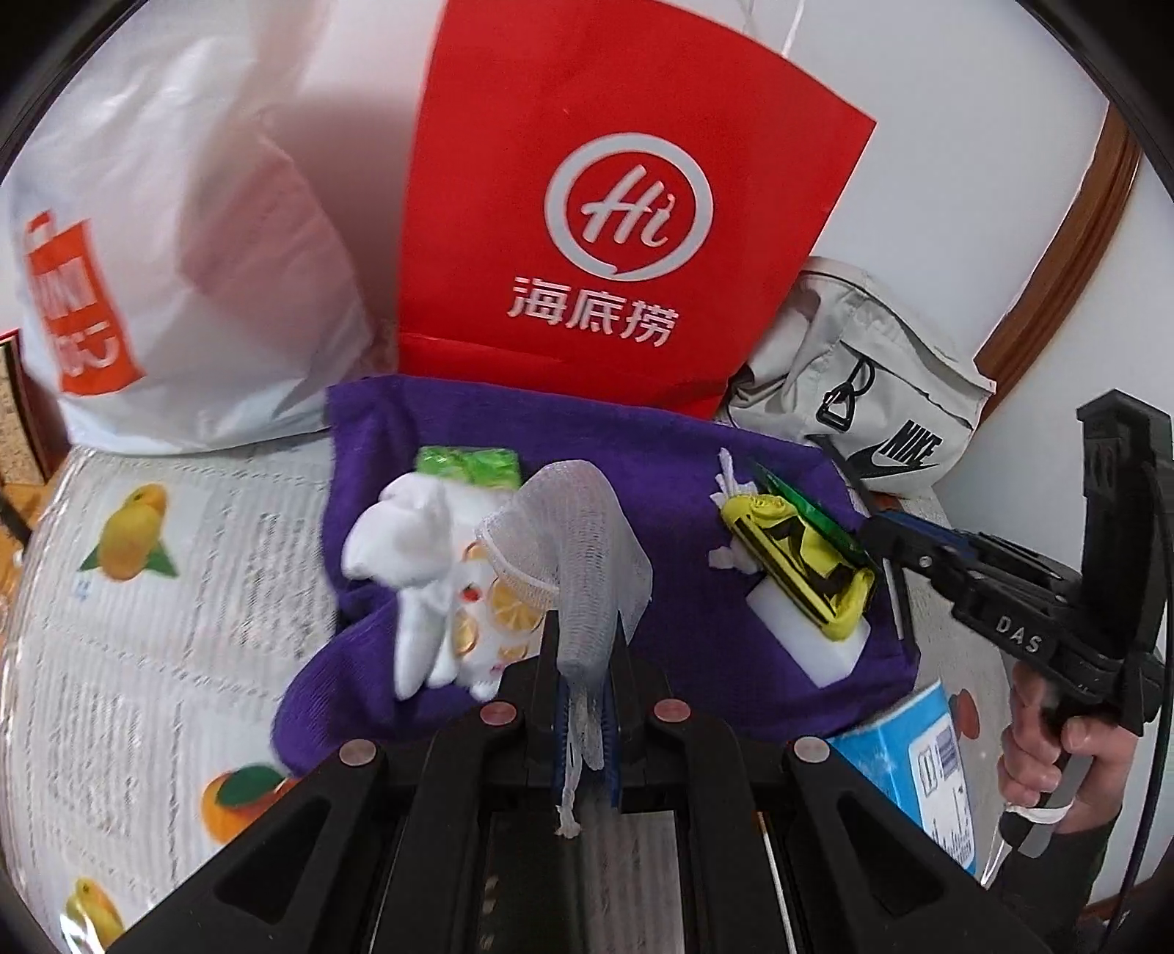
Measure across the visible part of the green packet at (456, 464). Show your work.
Physical size ≈ 5.7 cm
Edge pixels: (415, 461), (521, 470)
Apparent size = √((521 − 415)² + (470 − 461)²) = 106 px
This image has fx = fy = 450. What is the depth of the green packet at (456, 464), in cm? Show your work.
Depth = focal length × physical size ÷ apparent size = 450 × 5.7 ÷ 106 = 24.2 cm
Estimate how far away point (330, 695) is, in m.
0.135
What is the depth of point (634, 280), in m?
0.223
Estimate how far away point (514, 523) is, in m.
0.150
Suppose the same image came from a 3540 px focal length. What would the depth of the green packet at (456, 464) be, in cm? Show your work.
Depth = focal length × physical size ÷ apparent size = 3540 × 5.7 ÷ 106 = 190.4 cm
